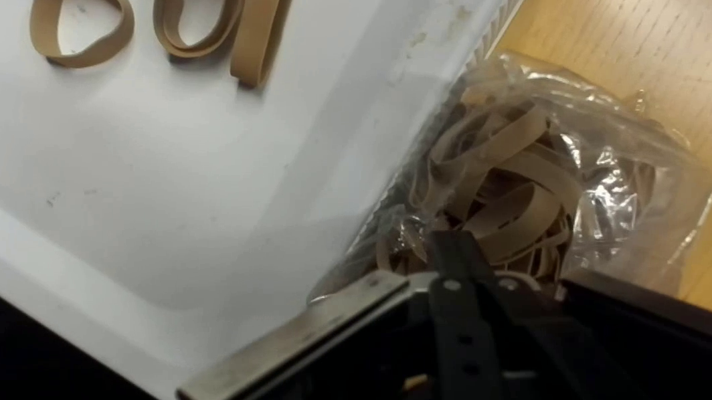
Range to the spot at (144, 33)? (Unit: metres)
I'd estimate 0.232 m.
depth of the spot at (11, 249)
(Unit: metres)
That's 0.251 m.
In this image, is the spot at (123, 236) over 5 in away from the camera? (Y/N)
Y
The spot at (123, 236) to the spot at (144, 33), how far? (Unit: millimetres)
Close to 98 mm.
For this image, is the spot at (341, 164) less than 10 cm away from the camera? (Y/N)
N
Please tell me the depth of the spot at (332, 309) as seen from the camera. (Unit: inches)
4.6 in from the camera.
